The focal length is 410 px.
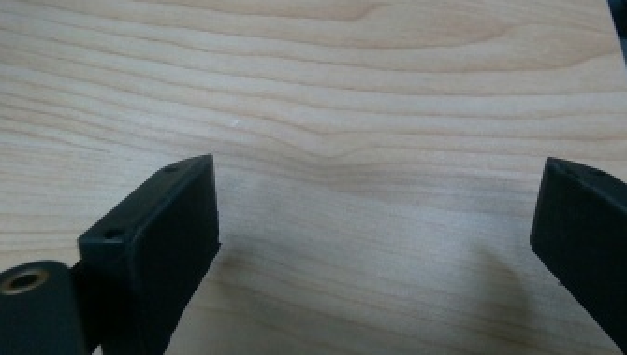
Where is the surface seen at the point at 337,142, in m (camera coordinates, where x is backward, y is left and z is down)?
(-0.124, -0.008, -0.011)

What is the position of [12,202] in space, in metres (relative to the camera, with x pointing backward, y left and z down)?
(-0.116, 0.083, 0.007)

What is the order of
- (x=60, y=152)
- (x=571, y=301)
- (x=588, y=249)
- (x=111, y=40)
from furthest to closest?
(x=111, y=40), (x=60, y=152), (x=571, y=301), (x=588, y=249)

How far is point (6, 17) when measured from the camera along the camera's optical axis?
0.15 metres

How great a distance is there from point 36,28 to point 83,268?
12.8 cm

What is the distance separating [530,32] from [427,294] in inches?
4.34

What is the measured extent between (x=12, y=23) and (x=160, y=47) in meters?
0.06

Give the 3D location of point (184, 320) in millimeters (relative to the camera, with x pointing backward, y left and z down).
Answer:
(-101, 31, 34)

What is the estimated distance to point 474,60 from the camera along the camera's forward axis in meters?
0.14

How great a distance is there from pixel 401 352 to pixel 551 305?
0.132 ft

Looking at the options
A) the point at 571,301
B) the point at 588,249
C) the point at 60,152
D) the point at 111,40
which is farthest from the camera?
the point at 111,40

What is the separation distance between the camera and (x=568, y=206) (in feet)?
0.27

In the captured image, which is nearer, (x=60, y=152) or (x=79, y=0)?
(x=60, y=152)

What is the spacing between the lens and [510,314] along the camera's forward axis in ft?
0.33

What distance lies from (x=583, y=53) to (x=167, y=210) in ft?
0.50

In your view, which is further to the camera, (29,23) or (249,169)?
(29,23)

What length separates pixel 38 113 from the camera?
0.13m

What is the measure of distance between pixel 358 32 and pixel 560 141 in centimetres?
7.8

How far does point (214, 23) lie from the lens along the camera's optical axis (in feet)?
0.49

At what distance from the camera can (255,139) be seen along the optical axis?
12.5 cm

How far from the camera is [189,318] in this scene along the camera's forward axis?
0.330 feet

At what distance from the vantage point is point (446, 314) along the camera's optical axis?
99 mm
